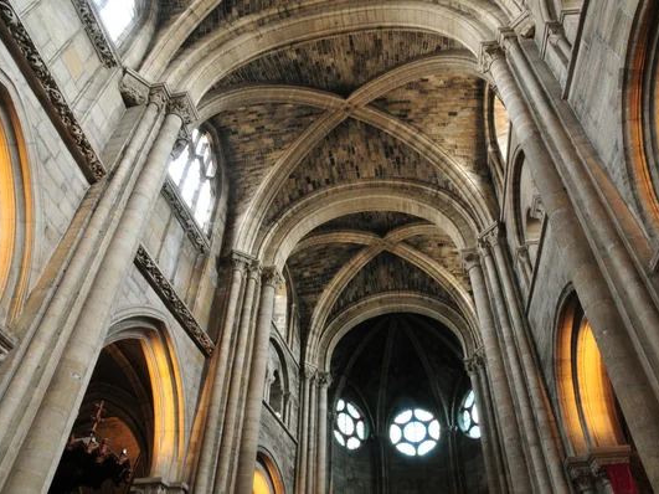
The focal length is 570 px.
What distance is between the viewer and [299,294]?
740 inches

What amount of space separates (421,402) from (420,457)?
228 cm

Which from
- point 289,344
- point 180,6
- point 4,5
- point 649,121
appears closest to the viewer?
point 649,121

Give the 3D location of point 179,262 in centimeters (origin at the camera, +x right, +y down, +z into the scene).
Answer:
(-296, 31, 1137)

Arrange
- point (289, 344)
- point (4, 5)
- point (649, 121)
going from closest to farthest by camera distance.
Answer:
point (649, 121) → point (4, 5) → point (289, 344)

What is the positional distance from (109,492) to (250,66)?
397 inches

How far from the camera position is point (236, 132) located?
14431 mm

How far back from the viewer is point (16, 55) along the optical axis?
6722 millimetres

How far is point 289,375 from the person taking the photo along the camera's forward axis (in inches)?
644

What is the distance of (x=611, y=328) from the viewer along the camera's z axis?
17.6 feet

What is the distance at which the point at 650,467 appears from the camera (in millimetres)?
4530

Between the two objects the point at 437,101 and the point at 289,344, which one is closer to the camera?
the point at 437,101

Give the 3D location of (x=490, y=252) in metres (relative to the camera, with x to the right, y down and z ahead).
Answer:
(3.59, 0.12, 12.60)

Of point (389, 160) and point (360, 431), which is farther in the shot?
point (360, 431)

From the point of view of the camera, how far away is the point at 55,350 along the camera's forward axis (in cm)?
607

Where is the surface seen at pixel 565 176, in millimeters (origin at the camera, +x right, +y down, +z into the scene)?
(2731, -812, 6547)

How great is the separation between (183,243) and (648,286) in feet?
29.1

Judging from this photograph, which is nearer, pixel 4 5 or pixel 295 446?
pixel 4 5

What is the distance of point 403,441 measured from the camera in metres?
22.2

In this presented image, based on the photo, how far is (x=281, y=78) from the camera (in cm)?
1340

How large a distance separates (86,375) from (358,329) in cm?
1716

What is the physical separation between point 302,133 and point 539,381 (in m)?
8.24

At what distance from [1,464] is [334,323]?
14.7m
